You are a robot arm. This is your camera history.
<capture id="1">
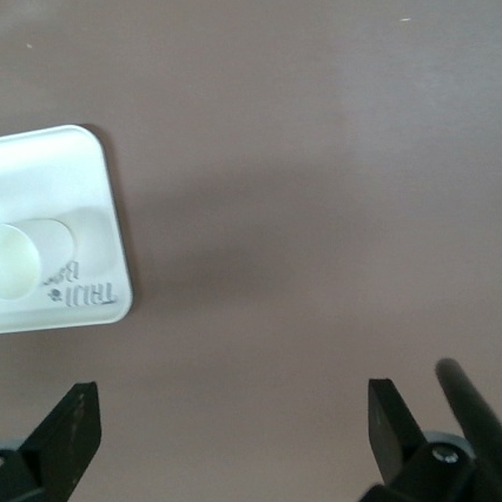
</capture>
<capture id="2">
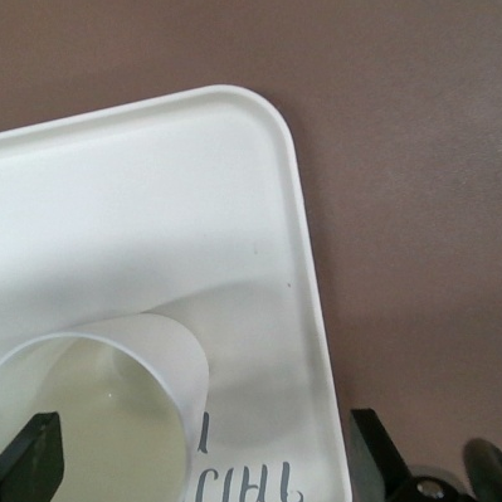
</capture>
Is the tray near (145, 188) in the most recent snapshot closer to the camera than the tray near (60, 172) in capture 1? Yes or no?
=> Yes
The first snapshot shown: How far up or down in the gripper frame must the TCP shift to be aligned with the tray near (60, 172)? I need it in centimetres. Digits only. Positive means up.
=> +7.4
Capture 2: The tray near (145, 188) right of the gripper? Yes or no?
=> No
